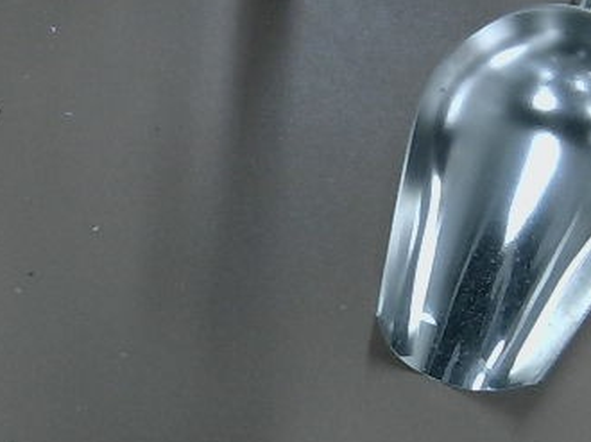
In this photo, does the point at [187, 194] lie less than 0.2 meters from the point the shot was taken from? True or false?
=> false
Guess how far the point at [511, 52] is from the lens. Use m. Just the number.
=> 0.327
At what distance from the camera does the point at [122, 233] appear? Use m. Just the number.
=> 0.349
